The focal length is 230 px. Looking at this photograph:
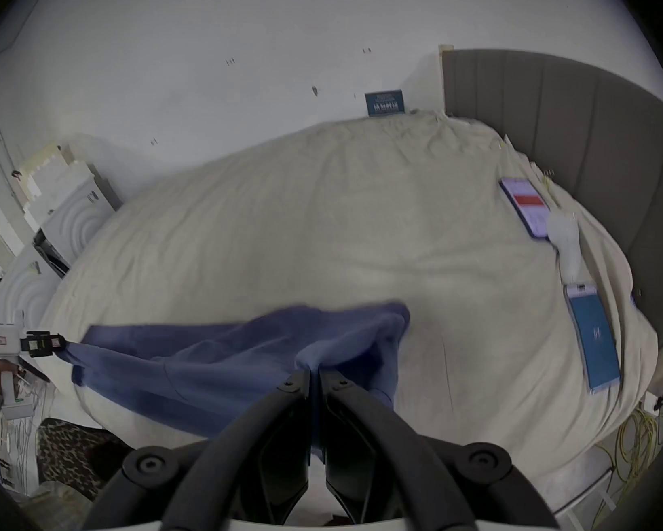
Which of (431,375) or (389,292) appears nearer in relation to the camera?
(431,375)

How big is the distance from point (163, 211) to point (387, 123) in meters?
0.902

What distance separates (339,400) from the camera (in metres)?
0.072

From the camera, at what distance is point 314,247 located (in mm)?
368

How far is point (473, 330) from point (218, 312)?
0.346 meters

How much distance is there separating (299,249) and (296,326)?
143mm

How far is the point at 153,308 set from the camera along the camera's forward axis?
350 millimetres

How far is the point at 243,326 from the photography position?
27.8 cm

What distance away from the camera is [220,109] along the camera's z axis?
89.8 centimetres

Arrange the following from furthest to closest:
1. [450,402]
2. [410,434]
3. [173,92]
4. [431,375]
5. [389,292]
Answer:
1. [173,92]
2. [389,292]
3. [431,375]
4. [450,402]
5. [410,434]

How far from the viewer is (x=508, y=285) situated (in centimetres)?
24.5

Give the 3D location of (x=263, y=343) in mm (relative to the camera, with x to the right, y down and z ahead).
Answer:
(-78, 91, 250)

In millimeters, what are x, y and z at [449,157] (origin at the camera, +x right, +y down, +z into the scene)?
(289, -261, 473)

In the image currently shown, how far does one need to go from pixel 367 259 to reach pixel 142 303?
1.499ft

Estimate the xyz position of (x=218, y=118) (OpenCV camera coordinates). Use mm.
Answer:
(-568, -763, 930)

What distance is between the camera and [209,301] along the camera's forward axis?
0.335 meters

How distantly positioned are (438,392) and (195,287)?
0.401 meters

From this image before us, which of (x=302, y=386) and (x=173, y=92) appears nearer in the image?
(x=302, y=386)

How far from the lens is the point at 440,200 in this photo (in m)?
0.376

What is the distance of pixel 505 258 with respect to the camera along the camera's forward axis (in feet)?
0.888

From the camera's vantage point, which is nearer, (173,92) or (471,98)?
(471,98)

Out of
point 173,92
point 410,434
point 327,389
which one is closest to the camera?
point 410,434

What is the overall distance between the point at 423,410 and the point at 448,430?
1.36 inches
